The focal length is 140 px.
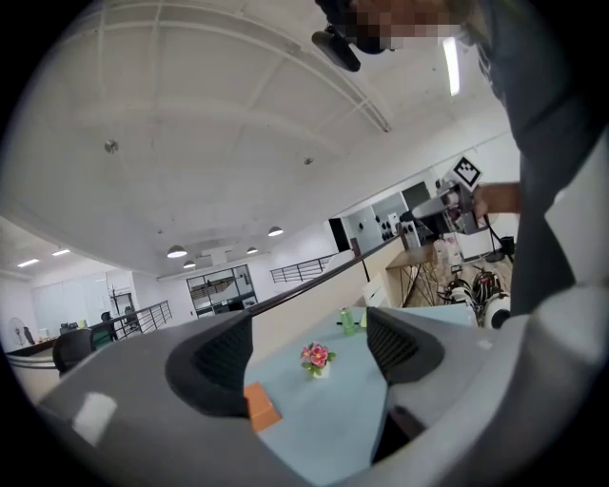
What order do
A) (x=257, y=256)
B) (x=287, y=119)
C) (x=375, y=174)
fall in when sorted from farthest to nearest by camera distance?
1. (x=257, y=256)
2. (x=375, y=174)
3. (x=287, y=119)

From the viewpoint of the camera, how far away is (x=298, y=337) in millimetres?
773

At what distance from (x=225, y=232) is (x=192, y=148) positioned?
3.93 m

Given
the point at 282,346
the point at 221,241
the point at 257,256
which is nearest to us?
the point at 282,346

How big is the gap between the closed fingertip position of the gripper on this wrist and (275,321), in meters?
0.75

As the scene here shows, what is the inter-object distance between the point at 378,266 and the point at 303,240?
4.28 m

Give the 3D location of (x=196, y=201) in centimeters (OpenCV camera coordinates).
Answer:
(-287.4, -112.2, 323.8)

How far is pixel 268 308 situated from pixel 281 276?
6.30 m

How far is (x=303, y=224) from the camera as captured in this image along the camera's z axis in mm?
5311

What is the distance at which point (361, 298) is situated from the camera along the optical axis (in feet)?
4.13

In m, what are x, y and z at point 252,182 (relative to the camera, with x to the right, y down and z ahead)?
(-1.391, -1.661, 3.612)

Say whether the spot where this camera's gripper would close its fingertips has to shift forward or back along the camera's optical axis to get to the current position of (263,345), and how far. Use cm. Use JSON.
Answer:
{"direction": "forward", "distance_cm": 53.6}

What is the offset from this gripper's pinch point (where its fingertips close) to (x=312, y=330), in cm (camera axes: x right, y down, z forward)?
(4.8, 49.5, 69.9)

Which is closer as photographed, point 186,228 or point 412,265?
point 412,265

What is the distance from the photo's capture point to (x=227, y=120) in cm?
171.8

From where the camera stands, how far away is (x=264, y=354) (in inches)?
24.85

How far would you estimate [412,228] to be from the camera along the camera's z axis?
4112mm

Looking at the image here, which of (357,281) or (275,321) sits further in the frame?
(357,281)

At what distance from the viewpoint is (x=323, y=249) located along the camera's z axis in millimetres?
5190

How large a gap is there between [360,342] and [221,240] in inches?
261.16

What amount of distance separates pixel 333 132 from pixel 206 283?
7320 millimetres

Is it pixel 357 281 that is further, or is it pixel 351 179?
pixel 351 179

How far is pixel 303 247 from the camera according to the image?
19.028 ft

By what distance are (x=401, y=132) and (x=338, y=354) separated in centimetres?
416.1

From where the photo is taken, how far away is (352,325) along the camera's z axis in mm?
633

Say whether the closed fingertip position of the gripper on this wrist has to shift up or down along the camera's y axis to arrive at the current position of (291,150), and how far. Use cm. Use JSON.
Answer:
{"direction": "up", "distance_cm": 223.4}

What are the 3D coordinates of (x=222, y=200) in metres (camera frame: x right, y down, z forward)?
(-2.379, -1.249, 3.764)
